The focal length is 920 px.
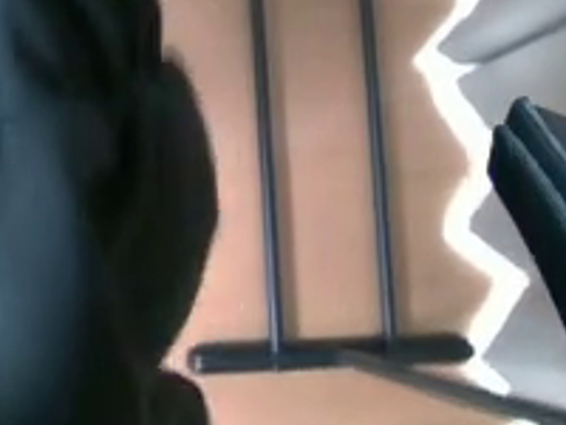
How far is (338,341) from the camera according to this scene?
1379mm

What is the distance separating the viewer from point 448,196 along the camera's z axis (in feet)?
4.709

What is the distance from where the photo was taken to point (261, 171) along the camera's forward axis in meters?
1.373

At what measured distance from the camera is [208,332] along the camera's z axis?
1.341 meters

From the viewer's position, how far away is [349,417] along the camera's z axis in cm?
138.6

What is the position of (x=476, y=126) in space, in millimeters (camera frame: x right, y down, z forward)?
(280, -130, 1445)

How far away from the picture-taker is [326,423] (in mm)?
1379

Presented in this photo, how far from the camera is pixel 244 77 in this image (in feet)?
4.508

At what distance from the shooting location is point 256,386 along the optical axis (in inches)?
53.50

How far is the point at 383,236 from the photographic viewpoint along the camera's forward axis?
4.624 ft
